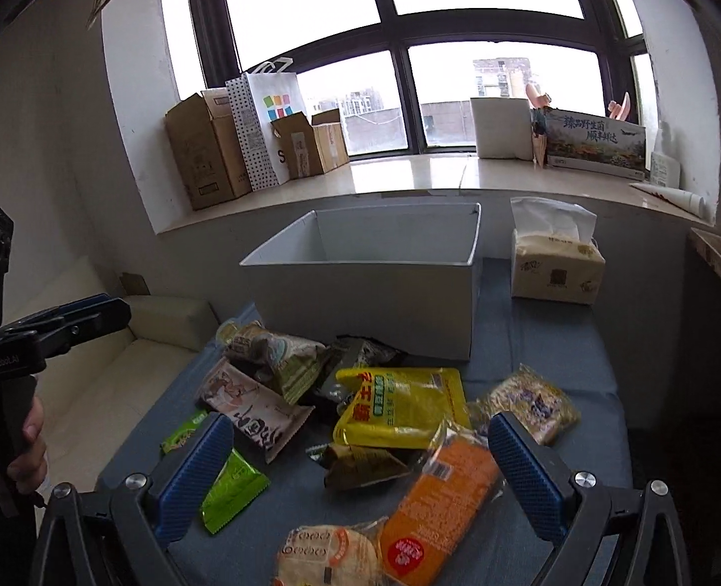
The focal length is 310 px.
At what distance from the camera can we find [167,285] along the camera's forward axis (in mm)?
967

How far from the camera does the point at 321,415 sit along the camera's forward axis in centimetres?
29.8

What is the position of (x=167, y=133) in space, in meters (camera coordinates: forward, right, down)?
(0.817, -0.663, -0.582)

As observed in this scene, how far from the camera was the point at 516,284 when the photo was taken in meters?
0.395

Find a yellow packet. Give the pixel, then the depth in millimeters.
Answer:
(401, 401), 251 millimeters

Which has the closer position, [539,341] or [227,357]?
[539,341]

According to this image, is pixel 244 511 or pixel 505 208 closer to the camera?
pixel 244 511

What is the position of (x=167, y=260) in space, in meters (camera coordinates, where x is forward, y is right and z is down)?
(0.887, -0.646, -0.126)

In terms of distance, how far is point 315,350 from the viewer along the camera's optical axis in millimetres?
303

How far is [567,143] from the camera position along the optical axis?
22.52 inches

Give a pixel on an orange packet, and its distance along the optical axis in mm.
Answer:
(438,506), 178 mm

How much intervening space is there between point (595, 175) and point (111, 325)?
870 millimetres

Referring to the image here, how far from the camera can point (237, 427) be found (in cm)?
27.2

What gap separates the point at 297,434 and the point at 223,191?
85.8 cm

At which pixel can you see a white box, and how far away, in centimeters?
(378, 301), 32.7 centimeters

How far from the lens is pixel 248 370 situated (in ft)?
1.166

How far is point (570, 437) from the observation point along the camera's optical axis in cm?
21.1

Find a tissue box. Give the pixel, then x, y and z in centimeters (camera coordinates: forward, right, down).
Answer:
(556, 261), at (35.0, 26.0, -4.9)

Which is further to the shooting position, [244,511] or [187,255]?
[187,255]

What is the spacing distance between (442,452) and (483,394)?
93mm

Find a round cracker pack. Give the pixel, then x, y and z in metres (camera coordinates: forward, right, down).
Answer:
[328, 571], at (0.139, -0.021, 0.181)

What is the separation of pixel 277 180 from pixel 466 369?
0.815m
